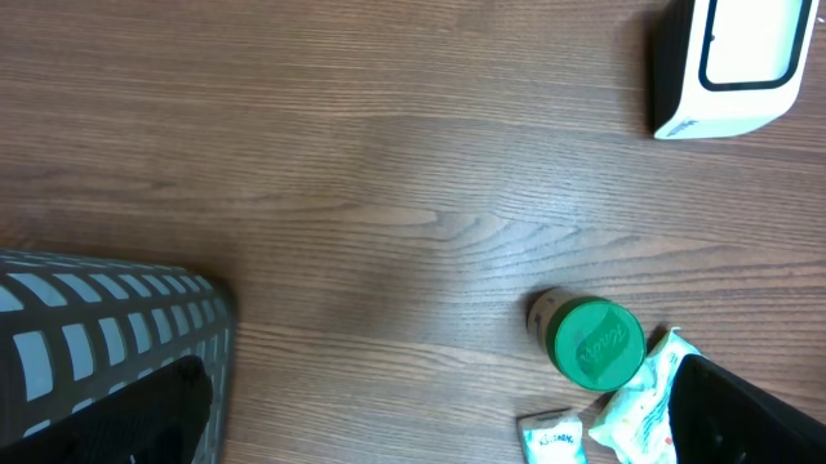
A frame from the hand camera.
(1) Still short of the jar lid after the jaws advance 32 cm straight ahead? (yes/no)
Solution: No
(2) Still short of the grey basket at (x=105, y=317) after the jaws advance 4 cm straight ahead? (yes/no)
Solution: Yes
(3) Still short of the packet at (x=549, y=429) after the jaws advance 40 cm straight ahead? (yes/no)
Solution: No
(4) Hand frame: the packet at (x=549, y=429)'s up/down offset from the tool axis? Report lengths in cm.
Solution: down: 23.3
